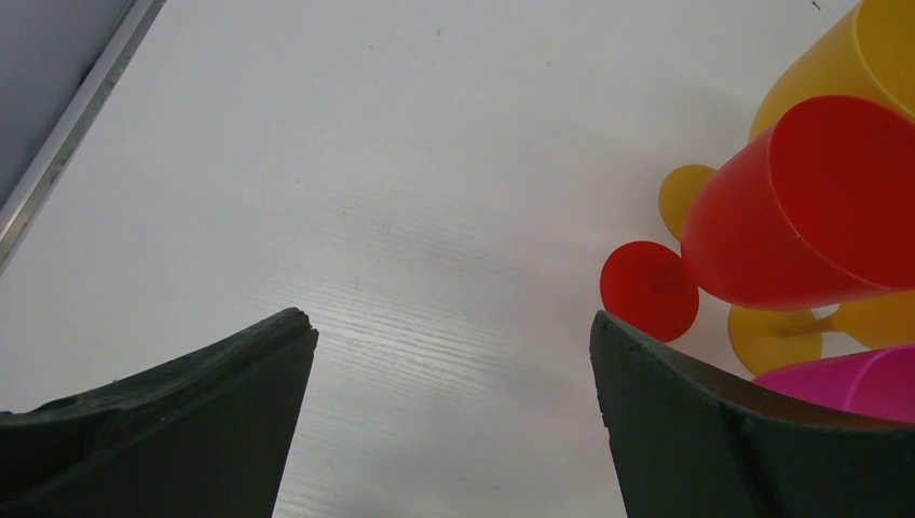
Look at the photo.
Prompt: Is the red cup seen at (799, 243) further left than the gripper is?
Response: no

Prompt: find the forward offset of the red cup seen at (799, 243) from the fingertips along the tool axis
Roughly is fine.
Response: ~31 mm

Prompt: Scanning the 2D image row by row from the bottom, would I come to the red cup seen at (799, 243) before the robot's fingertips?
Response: no

